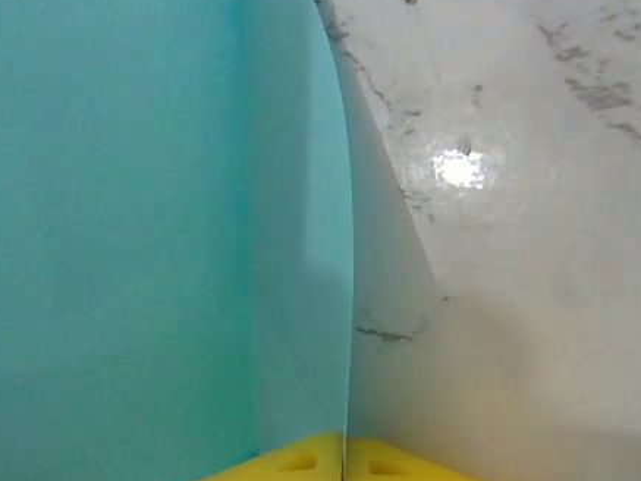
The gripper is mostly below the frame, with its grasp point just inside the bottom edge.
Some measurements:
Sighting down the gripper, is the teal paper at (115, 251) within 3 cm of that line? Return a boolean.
false

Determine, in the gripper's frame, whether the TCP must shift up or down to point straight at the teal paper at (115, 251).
up

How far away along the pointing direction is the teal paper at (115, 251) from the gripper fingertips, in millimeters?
6 mm

